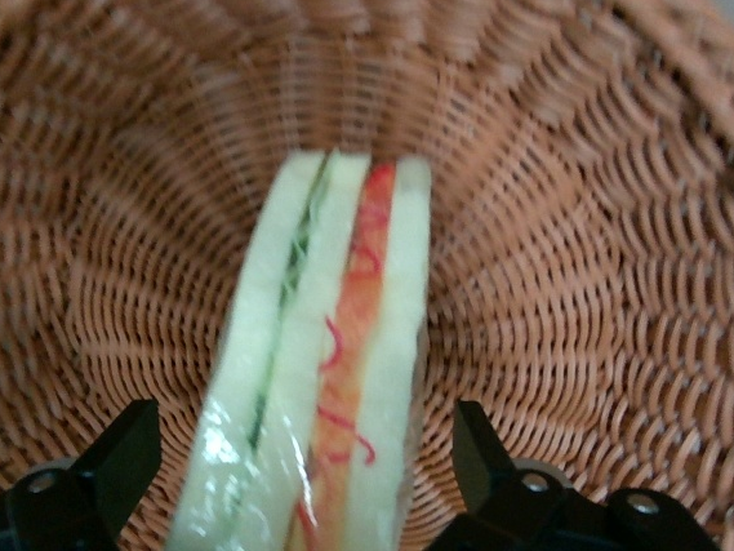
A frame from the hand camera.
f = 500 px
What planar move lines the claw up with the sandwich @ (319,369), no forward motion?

0.5 cm to the right; 2.9 cm up

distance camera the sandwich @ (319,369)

approximately 12.4 cm

